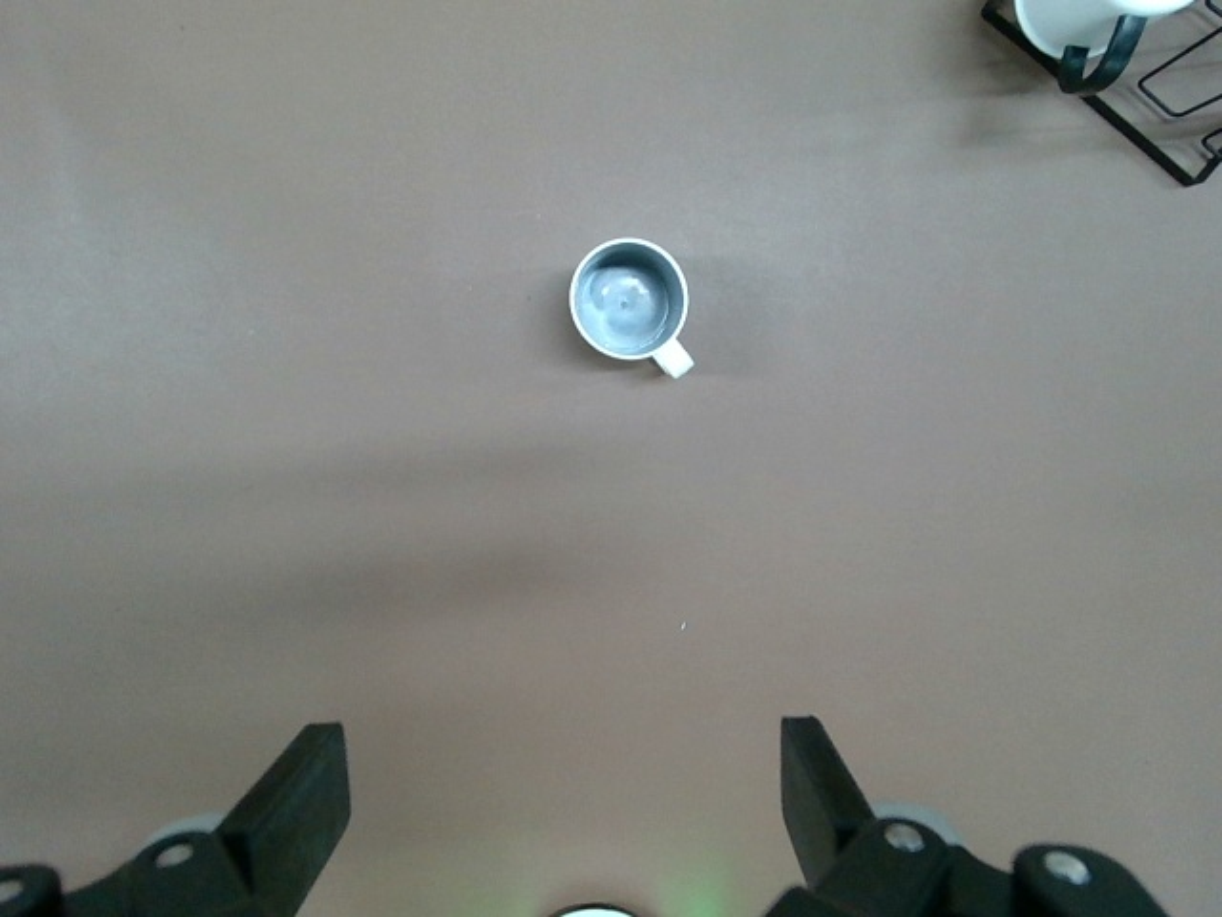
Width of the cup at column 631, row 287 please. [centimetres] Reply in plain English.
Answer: The cup at column 631, row 287 is roughly 9.1 centimetres across.
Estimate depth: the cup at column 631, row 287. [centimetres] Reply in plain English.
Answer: The depth of the cup at column 631, row 287 is 59.4 centimetres.
